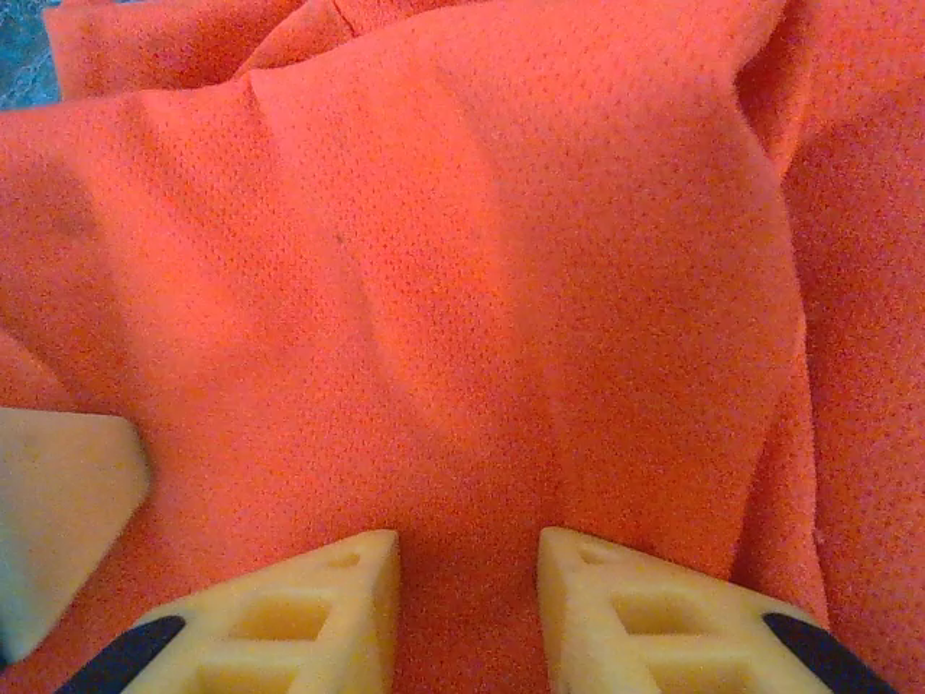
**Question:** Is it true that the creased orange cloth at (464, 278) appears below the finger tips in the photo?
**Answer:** no

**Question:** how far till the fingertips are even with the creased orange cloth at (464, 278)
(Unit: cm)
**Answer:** 1.6 centimeters

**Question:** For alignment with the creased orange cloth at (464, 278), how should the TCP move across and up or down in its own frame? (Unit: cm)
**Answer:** left by 0.1 centimeters; up by 4.3 centimeters

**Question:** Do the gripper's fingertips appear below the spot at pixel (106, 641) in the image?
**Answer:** no

